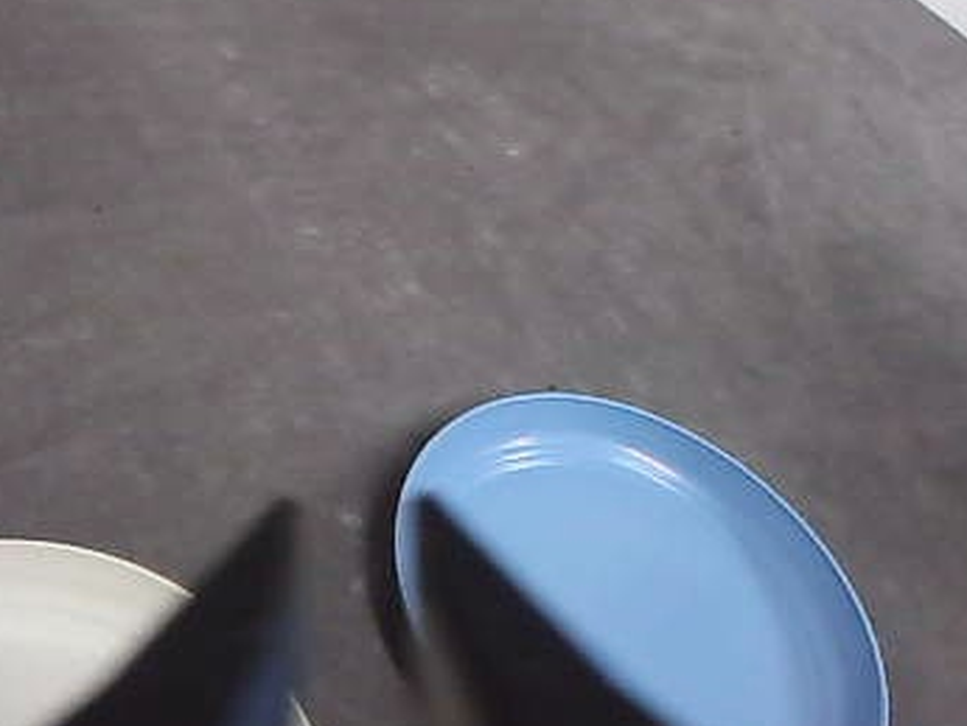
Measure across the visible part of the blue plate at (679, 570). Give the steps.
True size ≈ 19.9 cm
Opposite edges: (419, 458), (887, 707)
Size in pixels = √((887 − 419)² + (707 − 458)²) = 530 px
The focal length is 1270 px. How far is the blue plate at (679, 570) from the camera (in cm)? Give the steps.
Depth = focal length × true size / size in pixels = 1270 × 19.9 / 530 = 47.7 cm
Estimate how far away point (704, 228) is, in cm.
75.0
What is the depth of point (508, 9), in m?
0.890
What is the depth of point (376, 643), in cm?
46.8
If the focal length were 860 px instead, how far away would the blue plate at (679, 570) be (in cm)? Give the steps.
Depth = focal length × true size / size in pixels = 860 × 19.9 / 530 = 32.3 cm
